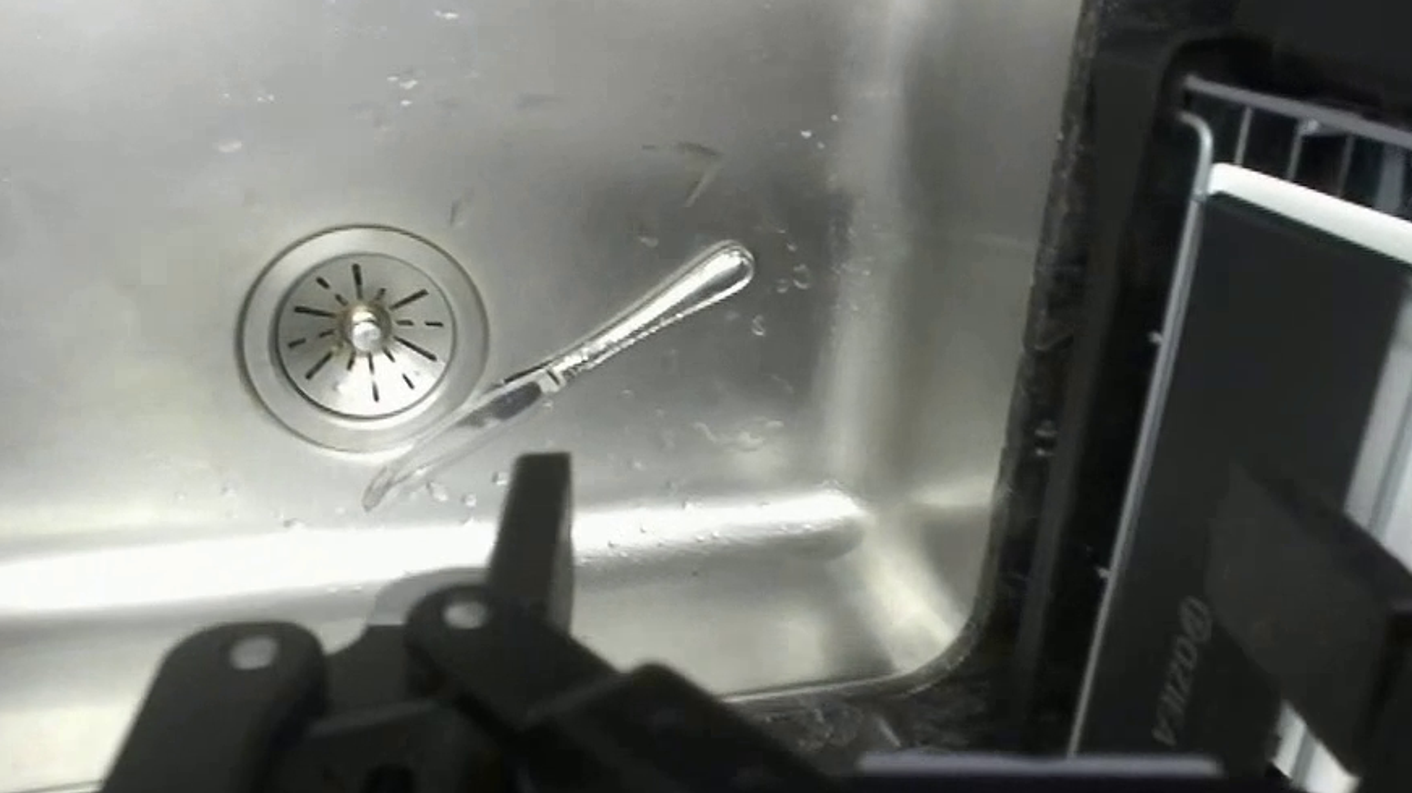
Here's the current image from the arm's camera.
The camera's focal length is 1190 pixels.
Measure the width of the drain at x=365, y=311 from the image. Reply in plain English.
roughly 0.112 m
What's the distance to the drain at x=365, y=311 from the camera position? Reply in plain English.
0.557 m.
